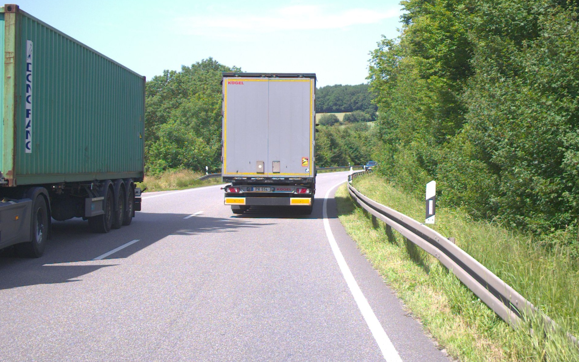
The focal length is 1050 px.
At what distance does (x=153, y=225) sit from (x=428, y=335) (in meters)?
16.0

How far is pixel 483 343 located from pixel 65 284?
6.26 metres

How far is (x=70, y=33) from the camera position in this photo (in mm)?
17711

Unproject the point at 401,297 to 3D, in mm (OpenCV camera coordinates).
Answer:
(1286, 1327, 12024)

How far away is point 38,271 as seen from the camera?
47.8 ft

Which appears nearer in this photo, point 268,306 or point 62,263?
point 268,306

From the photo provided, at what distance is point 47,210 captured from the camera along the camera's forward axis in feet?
53.9

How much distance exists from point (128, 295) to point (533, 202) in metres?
7.50

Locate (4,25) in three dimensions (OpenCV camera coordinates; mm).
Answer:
(-3788, -2052, 13962)

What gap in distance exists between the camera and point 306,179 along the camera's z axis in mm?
27707

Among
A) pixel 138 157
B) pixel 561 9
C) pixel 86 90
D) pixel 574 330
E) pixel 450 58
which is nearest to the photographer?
pixel 574 330

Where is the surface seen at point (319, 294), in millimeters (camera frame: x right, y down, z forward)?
(357, 1328, 12402)

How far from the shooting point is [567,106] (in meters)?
14.1

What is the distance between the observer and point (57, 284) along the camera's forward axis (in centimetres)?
1304

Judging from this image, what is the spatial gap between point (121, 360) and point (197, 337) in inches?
48.2

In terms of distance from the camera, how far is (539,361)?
7.12 m

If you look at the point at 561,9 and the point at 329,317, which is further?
the point at 561,9

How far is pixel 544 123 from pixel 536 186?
97 cm

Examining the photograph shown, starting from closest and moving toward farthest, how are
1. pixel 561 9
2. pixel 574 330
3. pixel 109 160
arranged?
pixel 574 330, pixel 561 9, pixel 109 160

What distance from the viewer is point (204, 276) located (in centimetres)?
1421

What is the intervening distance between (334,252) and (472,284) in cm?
780

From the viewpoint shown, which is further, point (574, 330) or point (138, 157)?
point (138, 157)

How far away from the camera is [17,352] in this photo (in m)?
8.46
